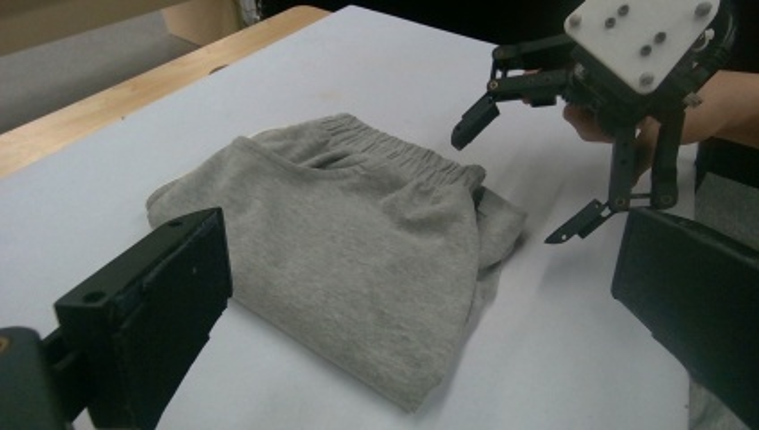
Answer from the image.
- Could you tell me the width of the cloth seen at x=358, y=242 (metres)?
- Roughly 0.206 m.
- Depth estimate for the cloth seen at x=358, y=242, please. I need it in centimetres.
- Roughly 25.3 cm.
